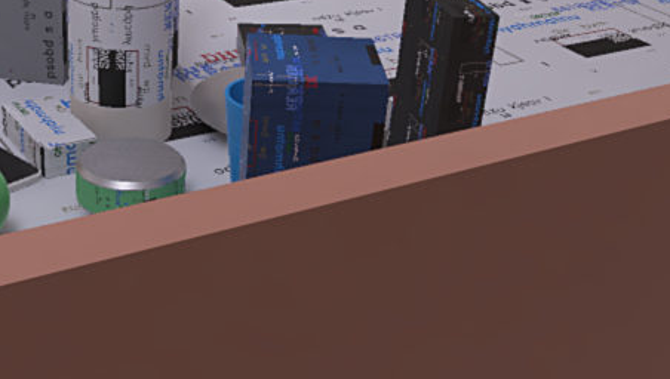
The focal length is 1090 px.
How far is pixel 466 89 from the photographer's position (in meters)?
0.824

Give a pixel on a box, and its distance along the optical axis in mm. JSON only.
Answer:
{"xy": [440, 61], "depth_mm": 818}

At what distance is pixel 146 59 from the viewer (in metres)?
0.885

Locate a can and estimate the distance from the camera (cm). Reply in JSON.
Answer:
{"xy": [128, 173], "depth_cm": 80.9}

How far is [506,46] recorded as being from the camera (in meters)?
1.224

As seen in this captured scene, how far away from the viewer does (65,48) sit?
1.016 metres

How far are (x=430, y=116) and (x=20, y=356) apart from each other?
62.7cm

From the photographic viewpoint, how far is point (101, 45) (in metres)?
0.870

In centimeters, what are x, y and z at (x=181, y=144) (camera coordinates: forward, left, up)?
(93.9, 13.3, 3.9)

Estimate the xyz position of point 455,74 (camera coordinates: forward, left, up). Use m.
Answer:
(0.815, -0.090, 0.086)

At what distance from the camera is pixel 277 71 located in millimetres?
590

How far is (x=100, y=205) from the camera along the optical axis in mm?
806

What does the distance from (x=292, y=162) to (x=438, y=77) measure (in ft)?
0.823

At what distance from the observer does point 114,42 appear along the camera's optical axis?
86.8 cm
